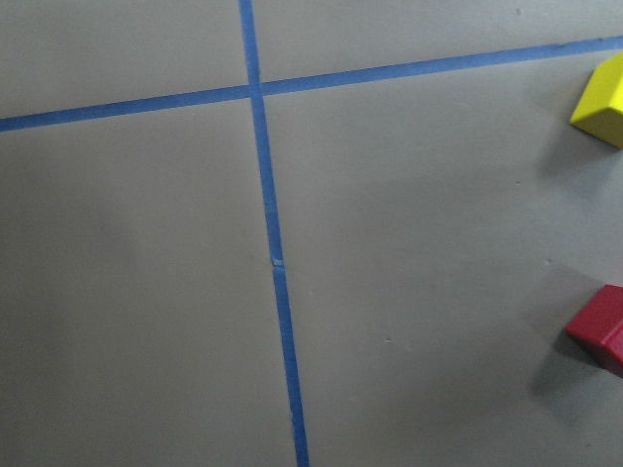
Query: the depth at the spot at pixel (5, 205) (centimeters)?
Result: 35.4cm
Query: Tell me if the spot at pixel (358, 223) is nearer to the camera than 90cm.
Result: Yes
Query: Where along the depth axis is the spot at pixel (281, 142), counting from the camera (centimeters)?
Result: 35.2cm
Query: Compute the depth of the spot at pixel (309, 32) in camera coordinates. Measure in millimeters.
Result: 350mm
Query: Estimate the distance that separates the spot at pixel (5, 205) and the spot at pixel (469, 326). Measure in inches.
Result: 14.5in
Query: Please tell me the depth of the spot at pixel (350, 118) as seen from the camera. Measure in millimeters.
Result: 351mm
